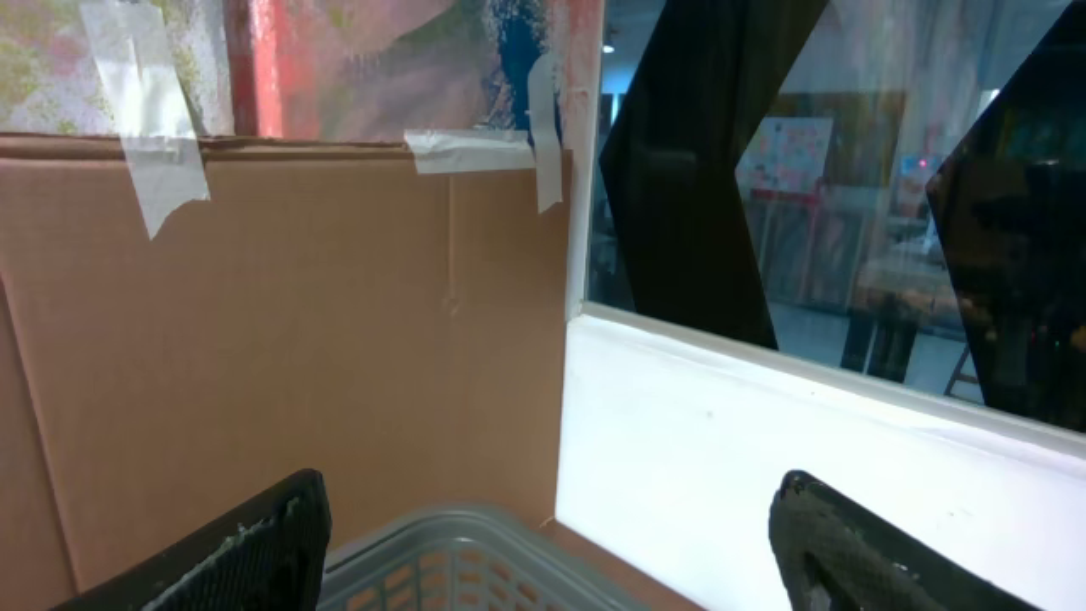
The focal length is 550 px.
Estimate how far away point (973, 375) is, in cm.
55.2
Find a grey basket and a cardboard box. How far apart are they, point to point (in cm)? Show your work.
Grey basket: at (453, 559), depth ≈ 50.6 cm
Cardboard box: at (323, 333), depth ≈ 53.7 cm
Gap across the image ≈ 24.5 cm
Depth gap = 53.7 - 50.6 = 3.1 cm
Straight-line distance = sqrt(gap across the image^2 + depth gap^2) = sqrt(24.5^2 + 3.1^2) = 24.7 cm
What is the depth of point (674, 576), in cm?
78.3
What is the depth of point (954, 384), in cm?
56.3
